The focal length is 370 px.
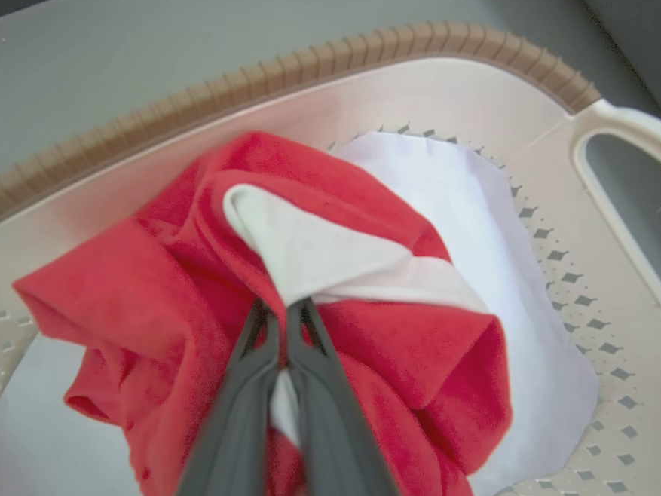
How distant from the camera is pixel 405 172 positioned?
0.665 feet

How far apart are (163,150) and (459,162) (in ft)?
0.483

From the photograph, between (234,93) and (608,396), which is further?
(608,396)

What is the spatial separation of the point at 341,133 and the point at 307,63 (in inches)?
1.80

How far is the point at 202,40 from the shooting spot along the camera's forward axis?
30.0 cm

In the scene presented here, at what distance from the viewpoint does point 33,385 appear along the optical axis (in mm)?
146

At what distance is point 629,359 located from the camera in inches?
6.93

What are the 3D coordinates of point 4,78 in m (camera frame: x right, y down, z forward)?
(-0.250, -0.134, 0.251)

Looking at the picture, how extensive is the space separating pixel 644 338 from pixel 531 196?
0.253 feet

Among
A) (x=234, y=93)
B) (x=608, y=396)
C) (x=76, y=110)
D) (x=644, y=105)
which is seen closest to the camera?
(x=234, y=93)

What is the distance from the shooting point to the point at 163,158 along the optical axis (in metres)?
0.132

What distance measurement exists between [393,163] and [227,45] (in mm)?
200

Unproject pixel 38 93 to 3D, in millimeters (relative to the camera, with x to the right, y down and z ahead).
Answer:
(-222, -120, 255)

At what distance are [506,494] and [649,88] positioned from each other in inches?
13.75

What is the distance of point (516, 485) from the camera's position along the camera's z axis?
0.625 feet

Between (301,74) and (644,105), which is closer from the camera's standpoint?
(301,74)

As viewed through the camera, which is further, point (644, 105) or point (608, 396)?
point (644, 105)

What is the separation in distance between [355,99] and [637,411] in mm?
186

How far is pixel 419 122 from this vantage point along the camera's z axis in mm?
193

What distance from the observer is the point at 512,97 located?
0.564 feet

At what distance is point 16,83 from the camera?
0.829 feet

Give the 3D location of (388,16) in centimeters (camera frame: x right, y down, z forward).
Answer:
(5.2, -21.0, 35.4)

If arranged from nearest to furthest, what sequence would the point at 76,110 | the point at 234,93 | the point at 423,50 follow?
the point at 234,93, the point at 423,50, the point at 76,110
